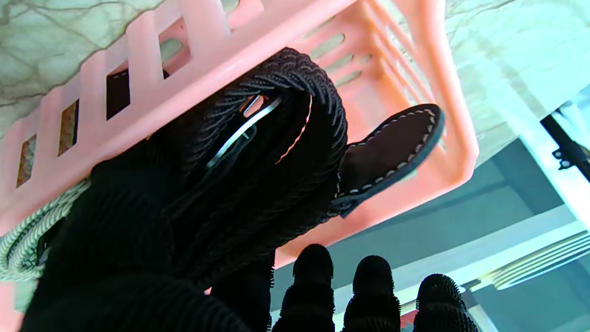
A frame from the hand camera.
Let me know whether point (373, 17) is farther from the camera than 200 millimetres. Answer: No
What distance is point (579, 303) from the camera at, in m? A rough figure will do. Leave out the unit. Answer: 0.45
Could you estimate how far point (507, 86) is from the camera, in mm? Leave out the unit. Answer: 260
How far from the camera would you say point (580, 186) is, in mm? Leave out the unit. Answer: 525
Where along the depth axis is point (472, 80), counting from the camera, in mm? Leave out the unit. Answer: 231
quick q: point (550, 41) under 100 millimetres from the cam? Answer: No
